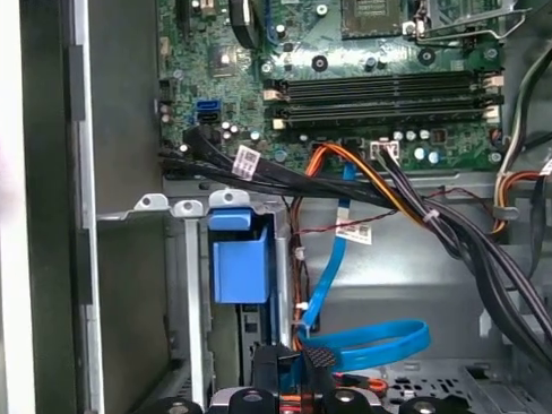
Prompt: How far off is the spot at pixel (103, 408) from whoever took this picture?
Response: 18.8 centimetres.

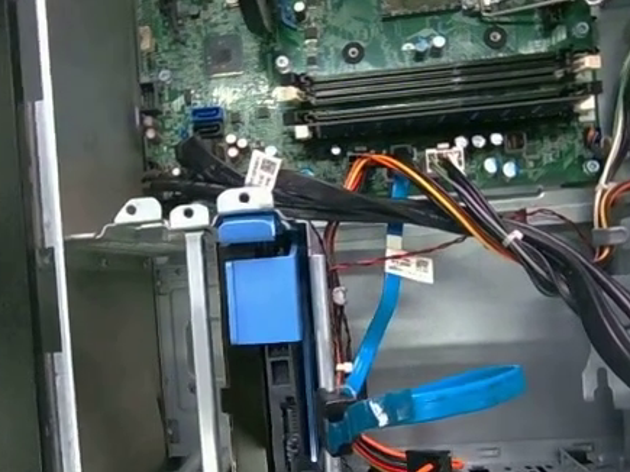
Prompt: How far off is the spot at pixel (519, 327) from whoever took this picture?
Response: 32.7 centimetres.

